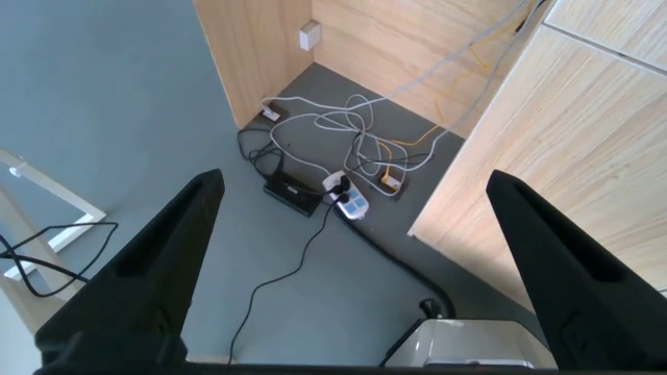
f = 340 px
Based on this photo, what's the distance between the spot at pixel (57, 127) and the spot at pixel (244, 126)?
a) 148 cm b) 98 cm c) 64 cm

c

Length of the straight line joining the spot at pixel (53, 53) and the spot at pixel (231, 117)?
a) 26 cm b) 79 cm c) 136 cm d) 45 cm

b

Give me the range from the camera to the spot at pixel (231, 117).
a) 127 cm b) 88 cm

a

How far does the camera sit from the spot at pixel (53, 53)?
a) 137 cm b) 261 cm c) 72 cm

a

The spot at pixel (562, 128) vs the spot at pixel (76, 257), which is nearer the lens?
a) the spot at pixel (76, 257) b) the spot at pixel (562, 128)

b

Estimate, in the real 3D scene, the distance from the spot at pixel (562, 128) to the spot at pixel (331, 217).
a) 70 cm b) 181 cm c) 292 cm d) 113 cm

a

